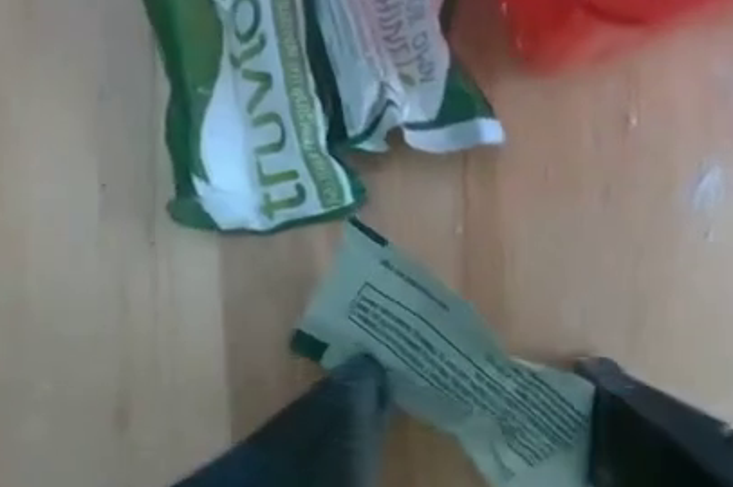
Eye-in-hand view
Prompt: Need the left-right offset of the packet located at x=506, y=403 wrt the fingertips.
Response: Right by 0.2 cm

